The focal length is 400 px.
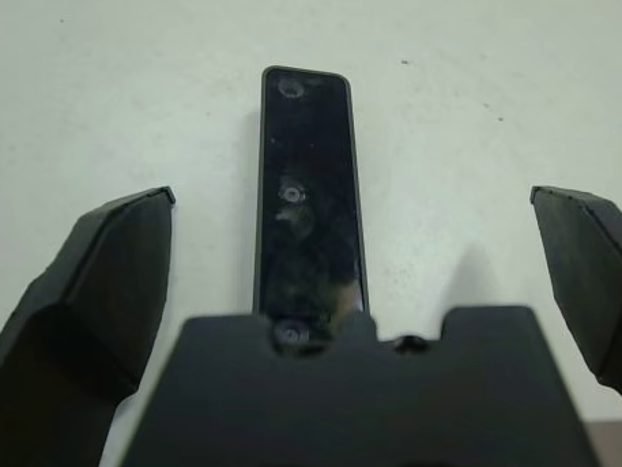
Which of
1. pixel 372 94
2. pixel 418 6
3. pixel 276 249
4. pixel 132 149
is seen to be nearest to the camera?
pixel 276 249

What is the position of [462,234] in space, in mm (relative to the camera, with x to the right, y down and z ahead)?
(49, 1, 127)

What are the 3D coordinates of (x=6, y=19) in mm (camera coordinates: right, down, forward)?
(-96, -68, 137)

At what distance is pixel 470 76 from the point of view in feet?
0.525

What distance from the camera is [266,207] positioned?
4.02 inches

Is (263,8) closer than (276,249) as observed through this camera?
No

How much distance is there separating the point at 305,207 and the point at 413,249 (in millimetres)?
40

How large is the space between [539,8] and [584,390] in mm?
183

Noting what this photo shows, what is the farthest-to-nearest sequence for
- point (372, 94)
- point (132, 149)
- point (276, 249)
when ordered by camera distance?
point (372, 94)
point (132, 149)
point (276, 249)

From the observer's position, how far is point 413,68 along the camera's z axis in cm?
15.7

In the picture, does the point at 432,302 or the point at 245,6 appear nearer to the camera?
the point at 432,302

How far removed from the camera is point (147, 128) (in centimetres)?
12.8

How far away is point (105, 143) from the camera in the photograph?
0.124 meters

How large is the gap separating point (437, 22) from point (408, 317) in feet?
0.444

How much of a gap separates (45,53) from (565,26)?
223mm

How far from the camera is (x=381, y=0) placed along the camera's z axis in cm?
17.2

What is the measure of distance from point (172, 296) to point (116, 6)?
107mm

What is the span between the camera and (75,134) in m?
0.124

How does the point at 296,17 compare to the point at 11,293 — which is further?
the point at 296,17

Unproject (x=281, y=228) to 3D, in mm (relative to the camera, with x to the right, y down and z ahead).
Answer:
(-7, -1, 100)

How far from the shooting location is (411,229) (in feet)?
0.411

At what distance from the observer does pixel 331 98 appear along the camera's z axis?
0.120 m

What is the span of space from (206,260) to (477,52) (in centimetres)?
14.3
